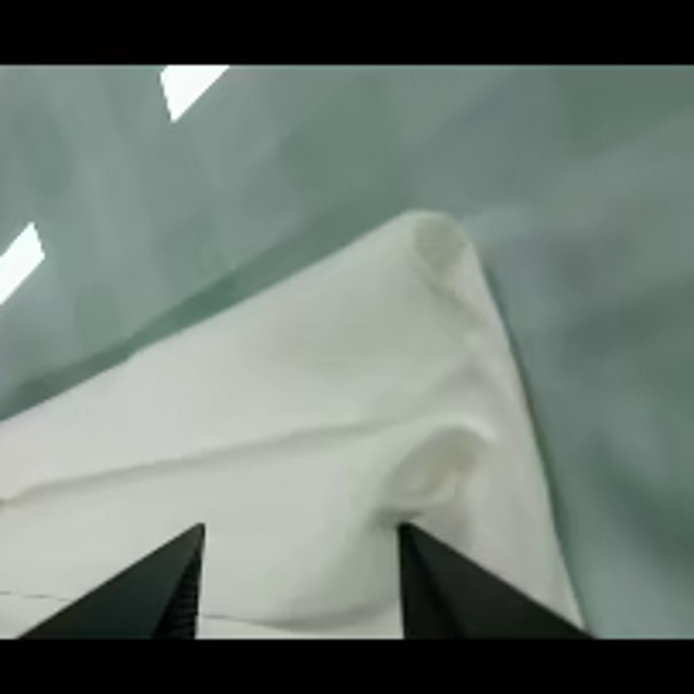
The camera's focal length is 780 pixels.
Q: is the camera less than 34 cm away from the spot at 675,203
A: yes
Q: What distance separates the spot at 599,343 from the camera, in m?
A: about 0.173 m
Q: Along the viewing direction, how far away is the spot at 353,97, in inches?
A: about 8.4 in
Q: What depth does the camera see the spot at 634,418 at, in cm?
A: about 16.9 cm
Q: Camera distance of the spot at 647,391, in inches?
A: about 6.5 in
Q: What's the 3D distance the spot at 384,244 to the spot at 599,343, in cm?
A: about 6.3 cm
